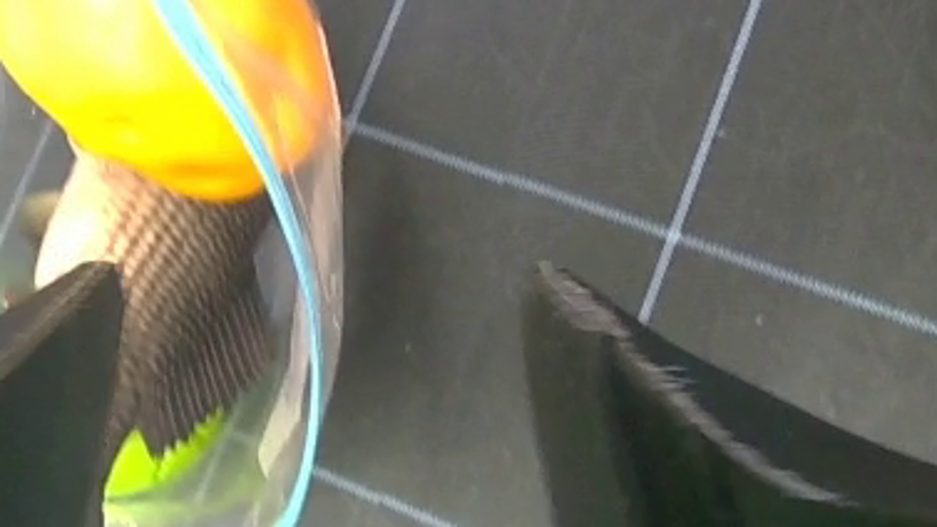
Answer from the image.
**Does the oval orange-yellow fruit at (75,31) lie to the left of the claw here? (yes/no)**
yes

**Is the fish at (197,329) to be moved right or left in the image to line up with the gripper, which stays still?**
right

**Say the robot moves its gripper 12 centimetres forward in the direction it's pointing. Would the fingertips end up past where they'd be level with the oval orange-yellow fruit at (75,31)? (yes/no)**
yes

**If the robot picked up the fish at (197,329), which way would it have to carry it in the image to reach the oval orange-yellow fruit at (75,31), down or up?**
up

